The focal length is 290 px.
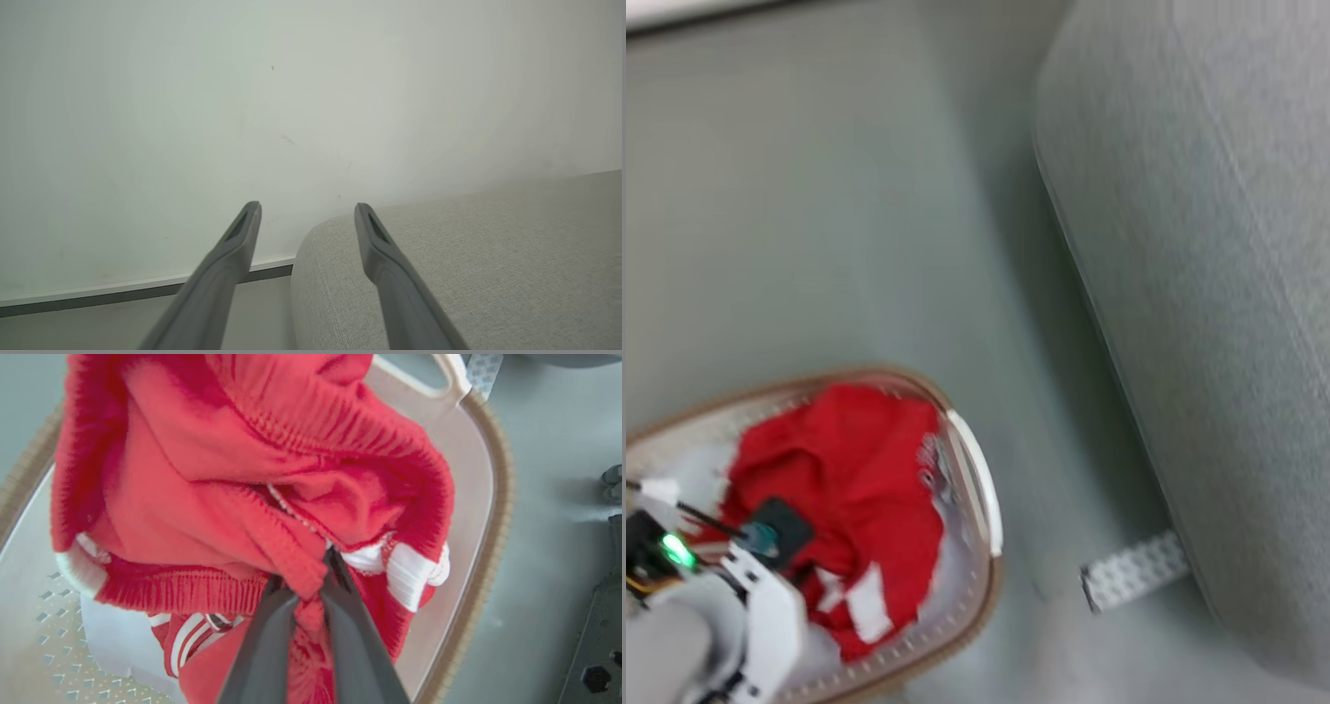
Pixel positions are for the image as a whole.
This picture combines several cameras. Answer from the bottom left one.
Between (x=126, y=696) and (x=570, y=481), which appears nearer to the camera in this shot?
(x=126, y=696)

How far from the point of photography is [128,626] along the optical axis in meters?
0.211

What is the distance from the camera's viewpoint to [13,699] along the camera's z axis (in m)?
0.142

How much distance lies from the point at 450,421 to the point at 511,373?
0.916 ft

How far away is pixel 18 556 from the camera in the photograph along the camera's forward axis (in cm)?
14.5

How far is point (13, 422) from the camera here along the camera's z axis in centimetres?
27.1

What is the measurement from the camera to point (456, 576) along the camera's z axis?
0.581 ft

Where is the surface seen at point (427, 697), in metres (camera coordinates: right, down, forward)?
(0.063, 0.091, 0.158)

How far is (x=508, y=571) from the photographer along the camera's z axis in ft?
1.093

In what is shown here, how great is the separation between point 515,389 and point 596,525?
7.68 inches

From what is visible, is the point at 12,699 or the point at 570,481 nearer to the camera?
the point at 12,699

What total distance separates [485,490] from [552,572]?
0.775ft

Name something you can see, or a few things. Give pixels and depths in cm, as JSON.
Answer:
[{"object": "pale liner", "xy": [118, 644], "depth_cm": 20.6}, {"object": "basket", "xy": [481, 478], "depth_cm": 18.2}]

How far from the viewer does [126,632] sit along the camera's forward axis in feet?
0.689

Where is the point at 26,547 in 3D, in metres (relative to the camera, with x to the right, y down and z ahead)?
(-0.153, 0.010, 0.147)

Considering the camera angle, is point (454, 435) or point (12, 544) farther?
point (454, 435)

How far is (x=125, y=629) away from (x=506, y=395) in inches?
19.17

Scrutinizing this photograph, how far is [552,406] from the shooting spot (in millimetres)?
382
